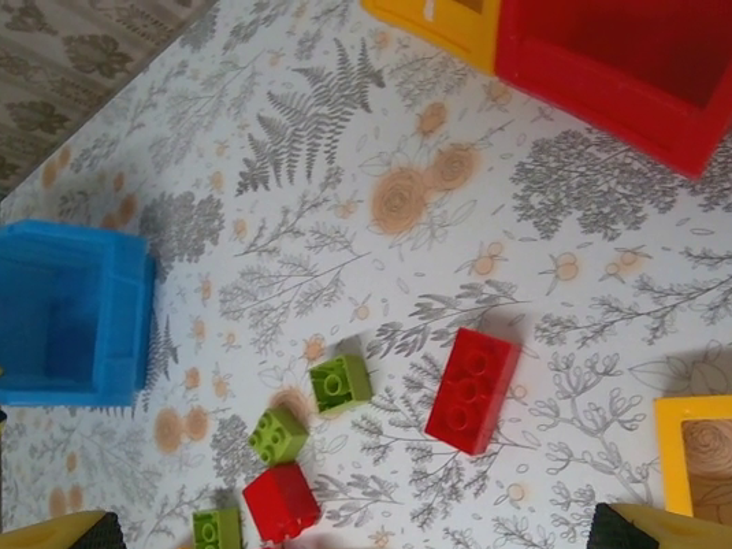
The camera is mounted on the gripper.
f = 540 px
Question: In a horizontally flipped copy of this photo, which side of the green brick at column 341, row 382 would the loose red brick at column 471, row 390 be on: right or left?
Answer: left

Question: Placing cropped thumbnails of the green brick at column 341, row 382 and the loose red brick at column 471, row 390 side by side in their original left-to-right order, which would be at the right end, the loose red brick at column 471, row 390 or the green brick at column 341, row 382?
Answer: the loose red brick

